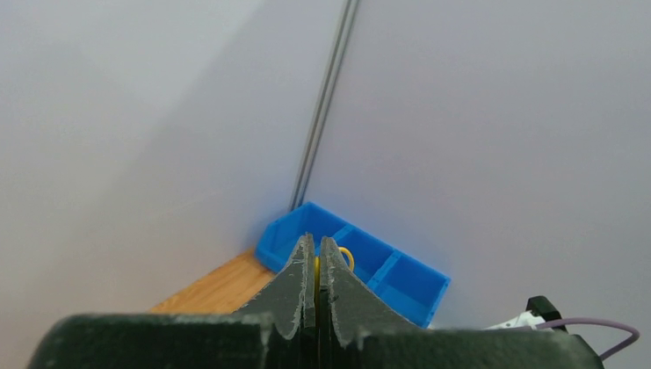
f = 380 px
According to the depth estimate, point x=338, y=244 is 1.06 metres from the camera.
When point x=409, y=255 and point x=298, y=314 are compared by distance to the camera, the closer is point x=298, y=314.
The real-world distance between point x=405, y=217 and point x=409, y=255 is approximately 0.11 metres.
